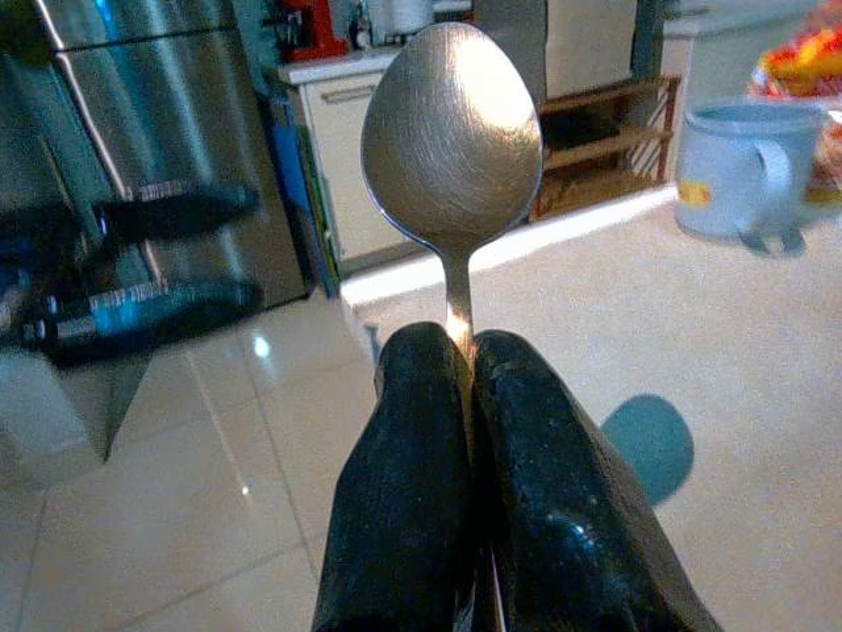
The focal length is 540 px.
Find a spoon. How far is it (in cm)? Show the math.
Location: (454, 134)
Edges: (396, 226), (541, 145)
Span in pixels = sqrt((541 - 396)^2 + (226 - 145)^2) = 166 px
Actual span: about 3.9 cm
Distance from the camera = focal length * actual span / span in pixels = 540 * 3.9 / 166 = 12.7 cm
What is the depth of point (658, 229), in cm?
39.3
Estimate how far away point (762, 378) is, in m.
0.239
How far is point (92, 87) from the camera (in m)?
1.178
